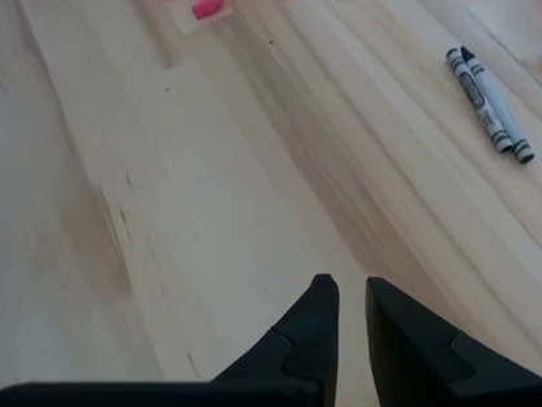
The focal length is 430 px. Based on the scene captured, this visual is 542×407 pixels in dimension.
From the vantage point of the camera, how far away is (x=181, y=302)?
0.223m

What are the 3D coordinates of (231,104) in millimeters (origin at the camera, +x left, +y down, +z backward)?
(24, -63, -279)

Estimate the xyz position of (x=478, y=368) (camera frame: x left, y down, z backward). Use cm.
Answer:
(-3.0, 2.4, -5.7)

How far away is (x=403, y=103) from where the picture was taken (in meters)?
0.263

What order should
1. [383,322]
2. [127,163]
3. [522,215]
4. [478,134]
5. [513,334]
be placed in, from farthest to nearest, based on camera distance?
1. [127,163]
2. [478,134]
3. [522,215]
4. [513,334]
5. [383,322]

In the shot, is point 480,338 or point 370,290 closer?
point 370,290

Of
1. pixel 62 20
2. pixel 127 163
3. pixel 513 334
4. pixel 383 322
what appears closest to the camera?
pixel 383 322

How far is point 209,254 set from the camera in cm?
23.3

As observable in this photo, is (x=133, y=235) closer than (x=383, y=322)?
No

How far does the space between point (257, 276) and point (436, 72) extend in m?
0.174

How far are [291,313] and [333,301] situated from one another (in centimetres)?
1.0

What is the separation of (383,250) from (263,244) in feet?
0.211

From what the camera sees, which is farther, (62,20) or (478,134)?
(62,20)

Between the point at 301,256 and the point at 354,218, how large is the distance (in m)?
0.036

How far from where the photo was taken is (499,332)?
7.62 inches

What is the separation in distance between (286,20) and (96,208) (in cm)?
18.1

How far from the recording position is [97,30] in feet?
1.069

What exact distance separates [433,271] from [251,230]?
99 millimetres

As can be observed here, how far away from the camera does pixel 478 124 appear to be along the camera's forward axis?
0.249m

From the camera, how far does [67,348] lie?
21.9 centimetres

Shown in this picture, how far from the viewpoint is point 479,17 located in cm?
28.9

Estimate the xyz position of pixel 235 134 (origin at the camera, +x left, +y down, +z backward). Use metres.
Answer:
(0.021, -0.042, -0.268)

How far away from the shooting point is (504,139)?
235 mm
